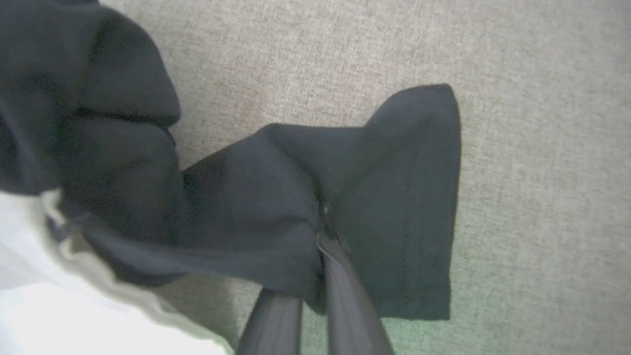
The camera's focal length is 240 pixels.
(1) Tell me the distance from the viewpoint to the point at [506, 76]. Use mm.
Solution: 108 mm
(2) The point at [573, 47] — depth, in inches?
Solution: 4.4 in
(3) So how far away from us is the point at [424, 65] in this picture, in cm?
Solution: 10.9 cm
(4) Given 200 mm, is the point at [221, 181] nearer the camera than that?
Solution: yes
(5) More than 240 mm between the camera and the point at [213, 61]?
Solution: no
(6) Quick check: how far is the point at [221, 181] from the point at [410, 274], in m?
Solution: 0.085 m
